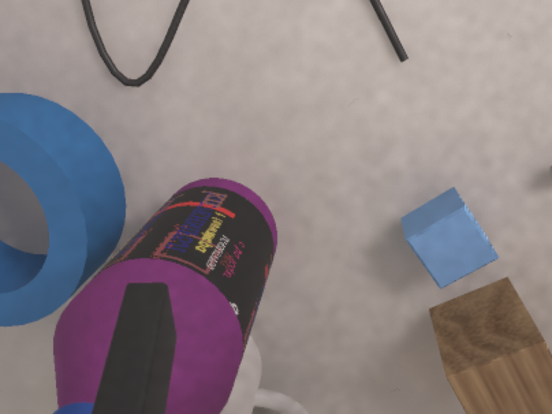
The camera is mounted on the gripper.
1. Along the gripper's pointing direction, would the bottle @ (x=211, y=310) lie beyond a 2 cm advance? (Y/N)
Y
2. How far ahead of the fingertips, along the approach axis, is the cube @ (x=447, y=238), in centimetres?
11.6 cm
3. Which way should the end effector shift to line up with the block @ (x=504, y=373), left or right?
right
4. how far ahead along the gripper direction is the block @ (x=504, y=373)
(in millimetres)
69 mm
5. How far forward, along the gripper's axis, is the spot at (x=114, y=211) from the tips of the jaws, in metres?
0.155 m
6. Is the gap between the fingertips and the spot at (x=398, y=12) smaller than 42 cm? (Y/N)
Y
